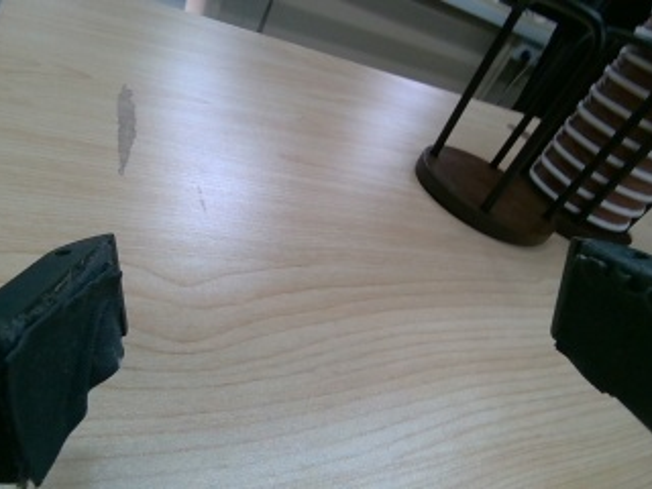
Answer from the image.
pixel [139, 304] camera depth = 5.8 in
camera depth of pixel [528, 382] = 7.9 in
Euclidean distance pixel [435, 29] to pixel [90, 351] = 72.7 in
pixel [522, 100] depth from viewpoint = 64.7 in
